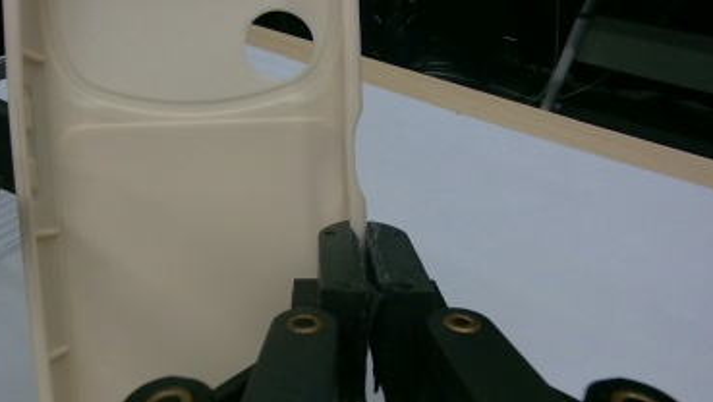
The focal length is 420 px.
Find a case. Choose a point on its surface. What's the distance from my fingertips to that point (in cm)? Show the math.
Where the fingertips would meet: at (357, 255), depth ≈ 11.2 cm
Case: at (186, 180), depth ≈ 9.7 cm
Forward = object depth − fingertip depth = 9.7 − 11.2 = -1.5 cm
Right of the fingertips ≈ -4.1 cm
Down from the fingertips ≈ -1.8 cm
Total distance = √(forward² + right² + down²) = √((-1.5)² + (-4.1)² + (-1.8)²) = 4.7 cm
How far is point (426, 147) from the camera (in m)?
0.345
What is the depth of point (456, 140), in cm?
35.3
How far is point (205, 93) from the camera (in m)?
0.095
